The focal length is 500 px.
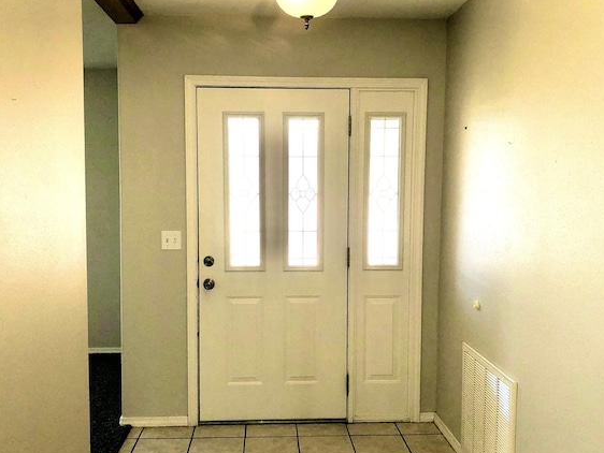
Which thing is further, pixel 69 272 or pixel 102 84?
pixel 102 84

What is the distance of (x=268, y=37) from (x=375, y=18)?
2.07ft

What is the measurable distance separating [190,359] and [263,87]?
1.66 meters

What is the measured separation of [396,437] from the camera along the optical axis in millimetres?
2895

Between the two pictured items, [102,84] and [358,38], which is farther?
[102,84]

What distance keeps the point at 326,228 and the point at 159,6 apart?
153 cm

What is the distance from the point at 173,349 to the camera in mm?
2967

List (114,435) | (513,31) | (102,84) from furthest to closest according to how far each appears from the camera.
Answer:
(102,84), (114,435), (513,31)

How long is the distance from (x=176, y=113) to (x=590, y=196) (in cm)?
215

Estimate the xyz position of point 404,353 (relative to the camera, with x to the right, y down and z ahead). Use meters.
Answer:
(0.63, 0.78, 3.08)

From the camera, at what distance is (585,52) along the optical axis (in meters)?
1.66

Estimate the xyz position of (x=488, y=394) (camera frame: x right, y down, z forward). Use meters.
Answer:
(0.86, 0.78, 2.33)

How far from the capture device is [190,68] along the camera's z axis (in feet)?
9.47

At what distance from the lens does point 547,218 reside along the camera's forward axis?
1873 millimetres

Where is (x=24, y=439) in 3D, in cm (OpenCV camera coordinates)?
(-69, 53, 122)

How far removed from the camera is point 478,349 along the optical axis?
247 centimetres

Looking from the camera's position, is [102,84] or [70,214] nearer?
[70,214]

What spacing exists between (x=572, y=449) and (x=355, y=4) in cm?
227

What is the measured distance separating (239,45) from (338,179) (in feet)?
3.14

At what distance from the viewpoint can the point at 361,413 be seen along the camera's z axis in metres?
3.07

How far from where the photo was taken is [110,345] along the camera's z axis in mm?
4263

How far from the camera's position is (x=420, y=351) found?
3.06 metres

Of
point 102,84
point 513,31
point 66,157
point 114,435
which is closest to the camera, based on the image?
point 66,157
